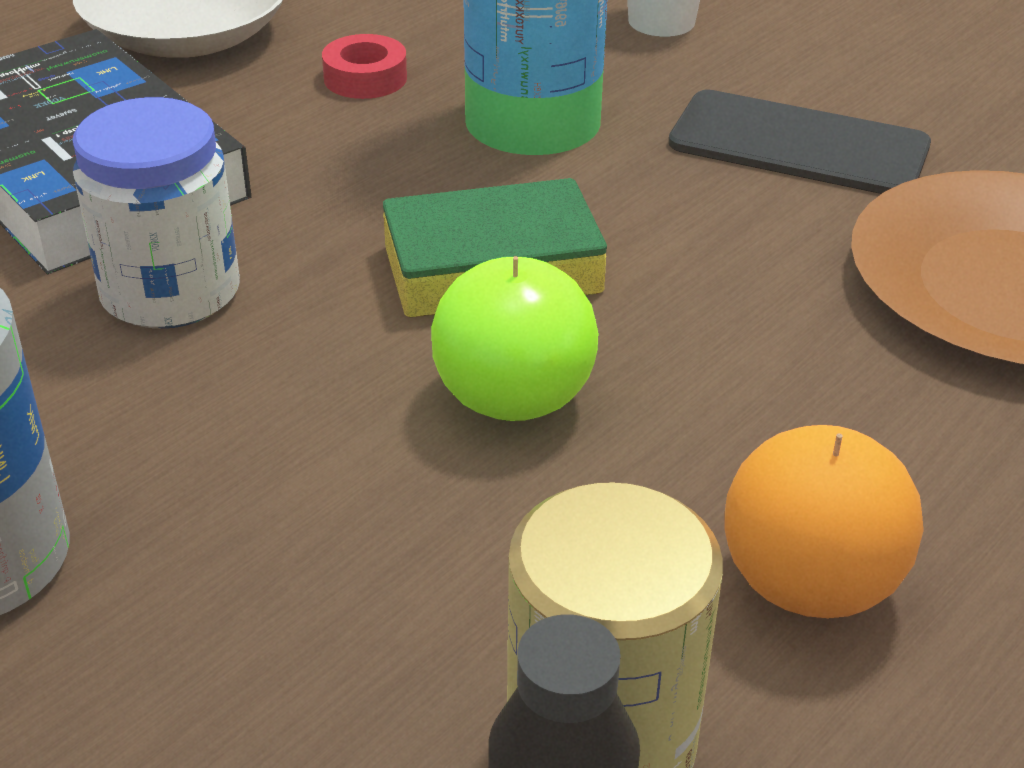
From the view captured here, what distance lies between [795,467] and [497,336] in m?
0.16

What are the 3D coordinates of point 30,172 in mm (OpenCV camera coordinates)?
(-273, -120, 834)

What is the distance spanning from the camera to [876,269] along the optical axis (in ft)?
2.63

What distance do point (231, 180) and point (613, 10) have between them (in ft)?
1.17

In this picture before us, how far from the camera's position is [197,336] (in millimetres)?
777

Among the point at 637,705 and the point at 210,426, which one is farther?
the point at 210,426

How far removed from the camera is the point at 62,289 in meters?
0.81

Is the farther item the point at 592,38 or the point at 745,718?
the point at 592,38

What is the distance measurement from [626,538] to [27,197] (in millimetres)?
459

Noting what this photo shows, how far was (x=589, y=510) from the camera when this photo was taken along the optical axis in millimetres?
522

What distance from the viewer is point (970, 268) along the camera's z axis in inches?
32.48

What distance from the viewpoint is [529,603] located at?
49.4cm

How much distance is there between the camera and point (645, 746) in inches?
20.53

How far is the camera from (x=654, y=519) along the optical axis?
51.9cm

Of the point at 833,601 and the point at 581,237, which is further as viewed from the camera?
the point at 581,237

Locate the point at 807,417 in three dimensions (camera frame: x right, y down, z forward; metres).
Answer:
(0.147, 0.017, 0.731)

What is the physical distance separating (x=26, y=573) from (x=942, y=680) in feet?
1.26

